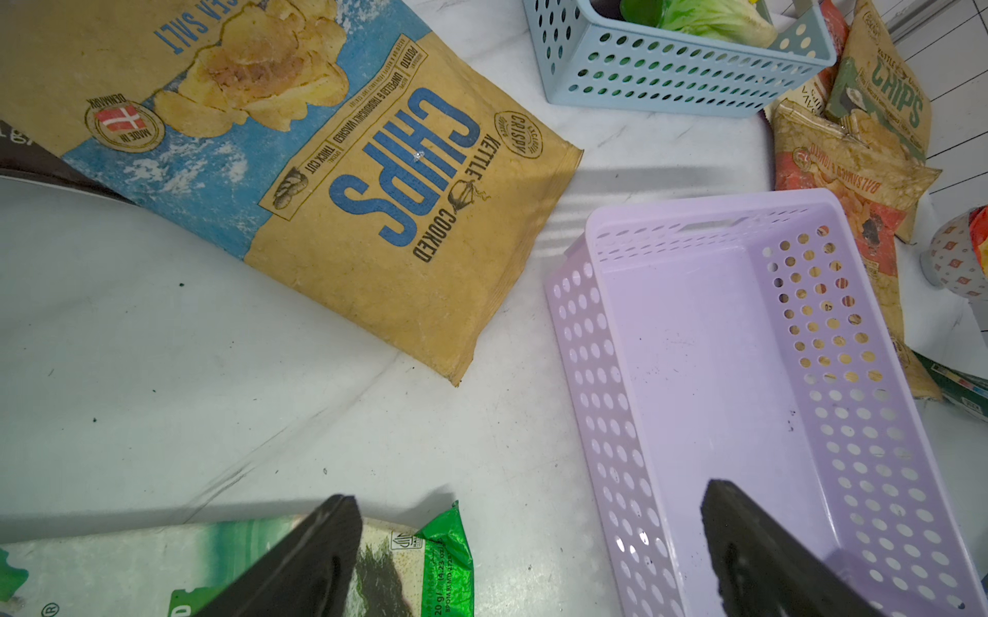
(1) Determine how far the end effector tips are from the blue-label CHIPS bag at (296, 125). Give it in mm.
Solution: 230 mm
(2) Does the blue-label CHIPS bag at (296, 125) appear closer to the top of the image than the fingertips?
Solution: yes
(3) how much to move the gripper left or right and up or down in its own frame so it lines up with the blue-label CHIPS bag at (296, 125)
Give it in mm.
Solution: 128 mm to the left / 87 mm up
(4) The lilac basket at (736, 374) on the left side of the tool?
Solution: no
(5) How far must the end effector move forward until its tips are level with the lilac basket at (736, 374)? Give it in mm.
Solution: 183 mm
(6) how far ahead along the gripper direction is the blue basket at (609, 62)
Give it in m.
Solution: 0.257 m
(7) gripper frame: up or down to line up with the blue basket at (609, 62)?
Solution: up
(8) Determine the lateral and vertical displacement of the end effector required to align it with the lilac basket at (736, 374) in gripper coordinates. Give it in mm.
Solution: 196 mm to the right / 95 mm down
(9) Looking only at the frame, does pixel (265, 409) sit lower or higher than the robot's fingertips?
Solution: higher
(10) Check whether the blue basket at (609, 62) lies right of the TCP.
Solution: yes
